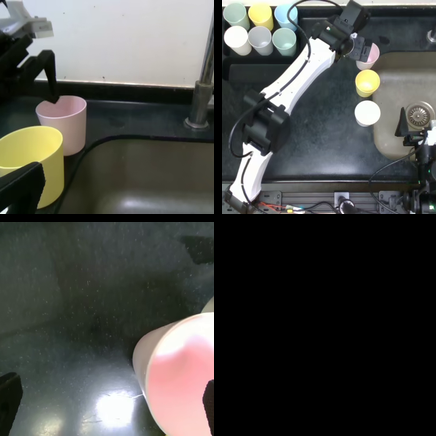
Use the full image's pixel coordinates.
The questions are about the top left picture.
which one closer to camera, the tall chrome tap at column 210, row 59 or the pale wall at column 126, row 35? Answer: The tall chrome tap
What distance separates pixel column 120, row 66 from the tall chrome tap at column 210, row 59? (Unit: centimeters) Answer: 21.0 cm
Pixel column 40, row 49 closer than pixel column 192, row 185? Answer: No
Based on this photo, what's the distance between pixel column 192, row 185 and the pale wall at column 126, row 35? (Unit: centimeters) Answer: 34.8 cm
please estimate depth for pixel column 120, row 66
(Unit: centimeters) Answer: 47.1 cm
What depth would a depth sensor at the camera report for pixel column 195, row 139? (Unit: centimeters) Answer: 33.6 cm
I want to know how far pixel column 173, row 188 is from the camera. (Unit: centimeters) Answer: 36.4 cm
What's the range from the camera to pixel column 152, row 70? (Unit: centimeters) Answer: 46.0 cm
